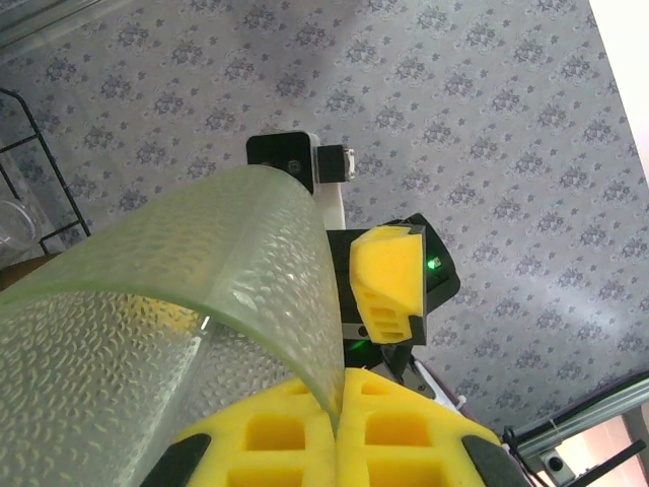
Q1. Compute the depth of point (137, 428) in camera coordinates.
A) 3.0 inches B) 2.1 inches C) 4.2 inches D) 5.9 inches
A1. C

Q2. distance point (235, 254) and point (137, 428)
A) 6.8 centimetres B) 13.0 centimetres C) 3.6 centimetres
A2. A

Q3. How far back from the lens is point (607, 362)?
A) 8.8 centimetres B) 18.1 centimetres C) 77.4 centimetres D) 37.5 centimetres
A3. C

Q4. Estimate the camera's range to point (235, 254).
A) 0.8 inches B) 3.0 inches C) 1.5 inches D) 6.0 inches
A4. B

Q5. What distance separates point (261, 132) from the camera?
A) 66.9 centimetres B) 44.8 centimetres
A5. A

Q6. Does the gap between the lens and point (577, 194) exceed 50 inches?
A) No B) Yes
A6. A

